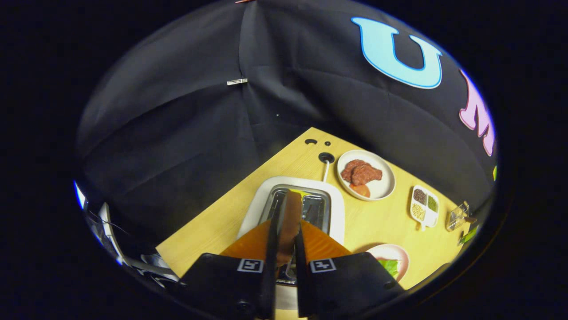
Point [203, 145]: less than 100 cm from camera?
yes
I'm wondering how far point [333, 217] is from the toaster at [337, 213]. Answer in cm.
about 0.9 cm
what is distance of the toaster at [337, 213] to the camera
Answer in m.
about 0.164 m
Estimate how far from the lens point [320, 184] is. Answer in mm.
about 194 mm
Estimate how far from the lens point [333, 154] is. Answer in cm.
about 49.0 cm
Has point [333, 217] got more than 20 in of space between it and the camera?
no
